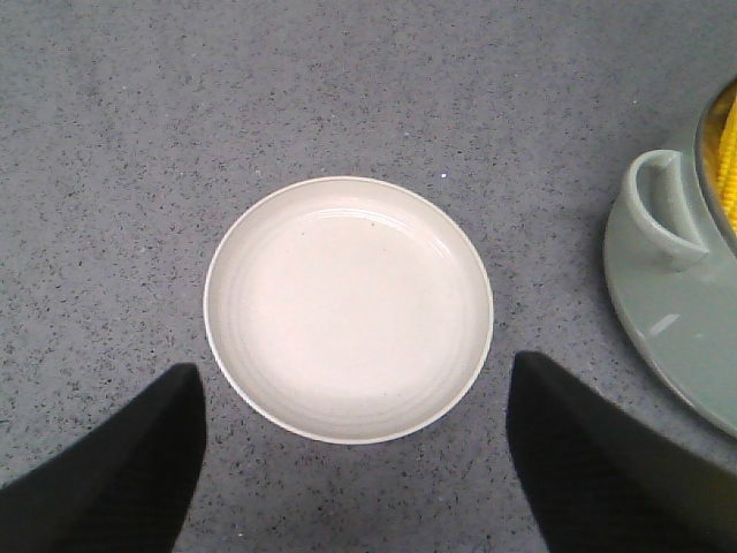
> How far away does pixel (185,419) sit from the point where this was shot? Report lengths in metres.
0.107 m.
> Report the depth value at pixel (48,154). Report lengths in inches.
17.8 in.
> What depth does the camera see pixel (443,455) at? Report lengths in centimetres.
36.4 cm.
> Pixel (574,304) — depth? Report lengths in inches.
16.8 in.
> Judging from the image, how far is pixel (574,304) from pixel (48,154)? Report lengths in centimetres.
41.8 cm.
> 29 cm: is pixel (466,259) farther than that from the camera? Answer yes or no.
Yes.
